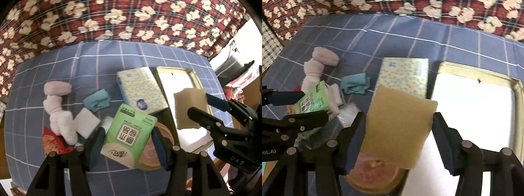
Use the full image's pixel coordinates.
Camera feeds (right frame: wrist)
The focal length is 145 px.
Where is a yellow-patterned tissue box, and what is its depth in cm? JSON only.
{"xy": [403, 76], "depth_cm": 26.0}
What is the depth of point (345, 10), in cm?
50.3
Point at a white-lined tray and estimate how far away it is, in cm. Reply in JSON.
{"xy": [521, 104], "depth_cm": 20.9}
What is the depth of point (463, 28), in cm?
39.4
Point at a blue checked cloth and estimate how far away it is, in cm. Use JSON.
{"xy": [467, 38], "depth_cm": 37.1}
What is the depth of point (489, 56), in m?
0.330
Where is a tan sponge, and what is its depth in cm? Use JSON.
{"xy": [396, 125], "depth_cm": 11.3}
